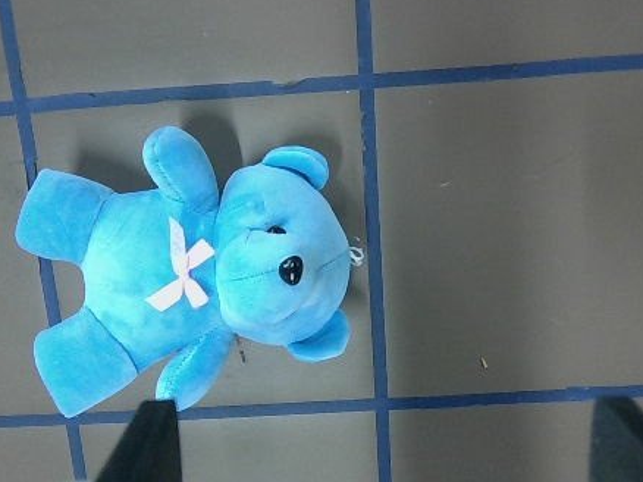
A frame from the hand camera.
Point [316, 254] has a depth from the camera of 41.3 cm.
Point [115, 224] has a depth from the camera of 43.1 cm.
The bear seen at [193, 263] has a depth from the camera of 42.3 cm.
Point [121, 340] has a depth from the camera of 42.8 cm.
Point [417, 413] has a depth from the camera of 49.3 cm.
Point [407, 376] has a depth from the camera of 48.9 cm.
